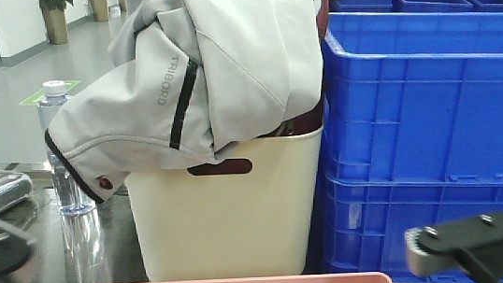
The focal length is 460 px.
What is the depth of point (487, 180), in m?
0.58
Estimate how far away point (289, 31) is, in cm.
48.4
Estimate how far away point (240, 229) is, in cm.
59.0
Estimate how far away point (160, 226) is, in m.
0.58
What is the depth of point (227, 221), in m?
0.58
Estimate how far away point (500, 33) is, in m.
0.80
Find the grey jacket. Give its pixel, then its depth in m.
(206, 55), 0.410 m
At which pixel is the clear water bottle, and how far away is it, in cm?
(79, 223), 80.6 cm
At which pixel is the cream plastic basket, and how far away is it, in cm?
(260, 221), 58.6 cm
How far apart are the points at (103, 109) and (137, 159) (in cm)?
5.9
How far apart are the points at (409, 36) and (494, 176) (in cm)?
32.8
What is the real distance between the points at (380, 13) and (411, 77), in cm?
30.8
